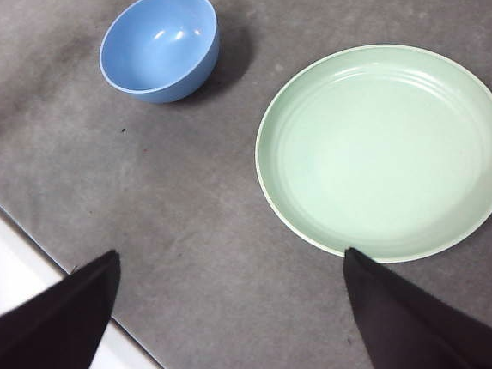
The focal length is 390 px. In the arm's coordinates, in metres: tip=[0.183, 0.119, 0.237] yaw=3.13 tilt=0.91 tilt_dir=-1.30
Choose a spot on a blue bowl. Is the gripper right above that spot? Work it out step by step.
Blue bowl: at (159, 51)
Spot straight below the gripper: (321, 330)
Gap right in the picture: about -0.157 m
Gap up in the picture: about 0.311 m
Picture right, in the arm's axes = (cos(yaw), sin(yaw)) = (cos(3.13), sin(3.13)) = (-1.000, 0.012)
Picture up, in the arm's axes = (-sin(yaw), cos(yaw)) = (-0.012, -1.000)
Move = gap right * picture right + gap up * picture up = -0.157 * (-1.000, 0.012) + 0.311 * (-0.012, -1.000) = (0.153, -0.313) m
Target = tip + move = (0.183, 0.119) + (0.153, -0.313) = (0.336, -0.194) m
Distance to move = sqrt(0.153^2 + (-0.313)^2) = 0.348 m
Lined up (within 0.02 m)? 0.348 >= 0.02, so no
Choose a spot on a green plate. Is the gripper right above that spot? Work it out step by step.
Green plate: at (378, 142)
Spot straight below the gripper: (321, 330)
Gap right in the picture: about 0.067 m
Gap up in the picture: about 0.153 m
Picture right, in the arm's axes = (cos(yaw), sin(yaw)) = (cos(3.13), sin(3.13)) = (-1.000, 0.012)
Picture up, in the arm's axes = (-sin(yaw), cos(yaw)) = (-0.012, -1.000)
Move = gap right * picture right + gap up * picture up = 0.067 * (-1.000, 0.012) + 0.153 * (-0.012, -1.000) = (-0.069, -0.152) m
Target = tip + move = (0.183, 0.119) + (-0.069, -0.152) = (0.114, -0.033) m
Distance to move = sqrt((-0.069)^2 + (-0.152)^2) = 0.167 m
Lined up (within 0.02 m)? 0.167 >= 0.02, so no
